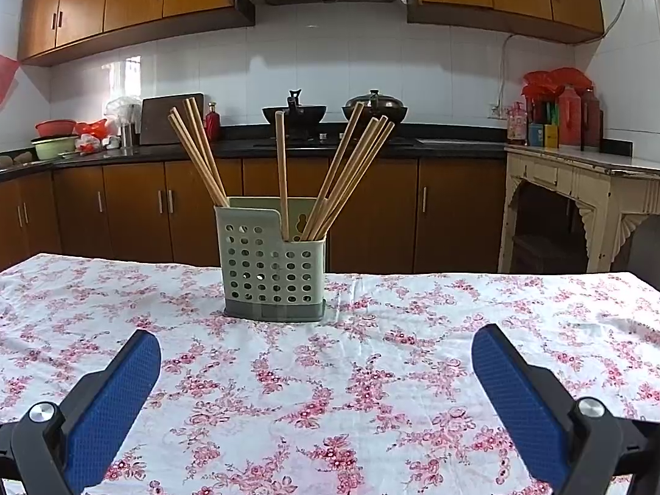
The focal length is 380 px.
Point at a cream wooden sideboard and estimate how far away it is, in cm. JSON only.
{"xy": [617, 191], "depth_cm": 71.0}
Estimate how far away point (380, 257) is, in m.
1.654
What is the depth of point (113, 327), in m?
0.412
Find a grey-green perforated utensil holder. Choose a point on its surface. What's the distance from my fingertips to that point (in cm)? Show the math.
Where the fingertips would meet: pixel (320, 326), depth ≈ 12.9 cm
Grey-green perforated utensil holder: pixel (272, 279), depth ≈ 43.8 cm
Ahead = object depth - fingertip depth = 43.8 - 12.9 = 30.9 cm
Right of the fingertips ≈ -5.4 cm
Down from the fingertips ≈ 3.0 cm
Distance = √(ahead² + right² + down²) = √(30.9² + (-5.4)² + 3.0²) = 31.5 cm
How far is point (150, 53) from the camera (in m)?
2.046
